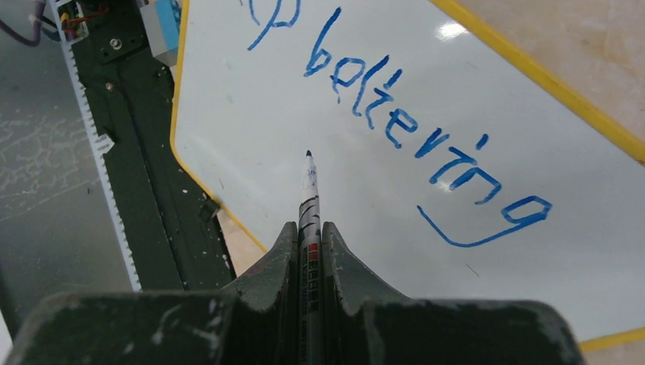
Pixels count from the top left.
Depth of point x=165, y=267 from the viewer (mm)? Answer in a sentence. It's 394 millimeters away.
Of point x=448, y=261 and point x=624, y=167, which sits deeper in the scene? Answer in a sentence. I think point x=448, y=261.
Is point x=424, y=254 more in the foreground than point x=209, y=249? Yep
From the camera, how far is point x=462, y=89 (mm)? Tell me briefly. 177 millimeters or so.
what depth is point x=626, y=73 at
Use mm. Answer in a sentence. Point x=626, y=73 sits about 325 millimeters away.
